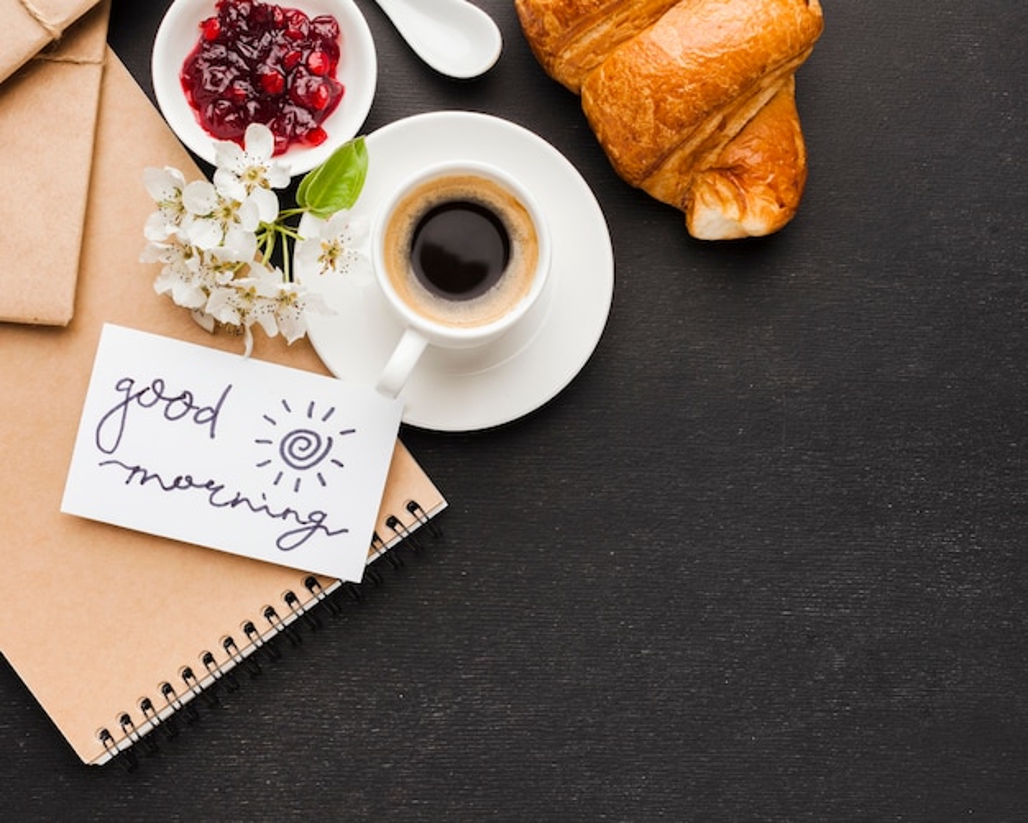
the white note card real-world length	112 millimeters
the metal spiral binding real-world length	147 millimeters
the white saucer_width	115 millimeters
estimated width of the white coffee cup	64 millimeters
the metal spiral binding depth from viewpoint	536 millimeters
